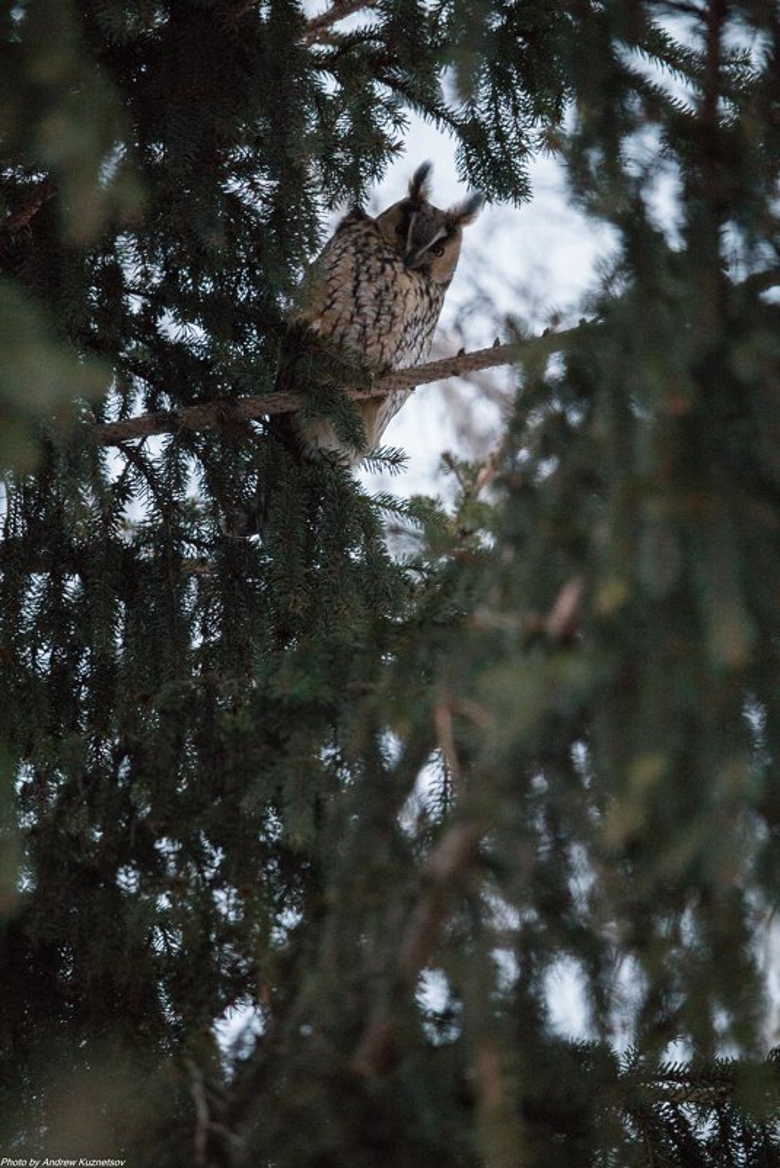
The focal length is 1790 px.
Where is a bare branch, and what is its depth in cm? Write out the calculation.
Position in the image: (292, 403)
Opposite edges: (99, 438), (580, 333)
Size in the image = √((580 − 99)² + (438 − 333)²) = 492 px
Real size ≈ 55.0 cm
Distance = focal length × real size / size in the image = 1790 × 55.0 / 492 = 200.1 cm
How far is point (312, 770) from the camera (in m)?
1.45
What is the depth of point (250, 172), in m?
1.91
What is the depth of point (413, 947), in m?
1.23
